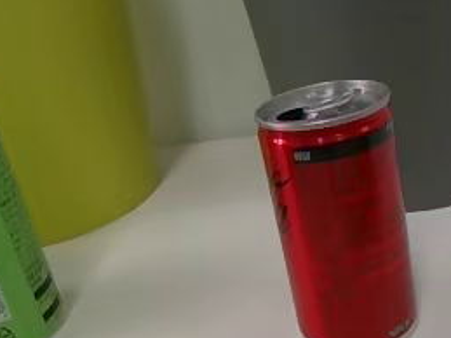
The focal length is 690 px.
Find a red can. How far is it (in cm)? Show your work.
Position in the image: (333, 171)
Edge pixels: (279, 227), (402, 211)
Span in pixels = √((402 - 279)² + (227 - 211)²) = 124 px
Physical span ≈ 4.9 cm
Distance = focal length × physical span / span in pixels = 690 × 4.9 / 124 = 27.3 cm
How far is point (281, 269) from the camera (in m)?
0.37
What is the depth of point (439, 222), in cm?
38.1
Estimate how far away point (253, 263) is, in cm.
37.7
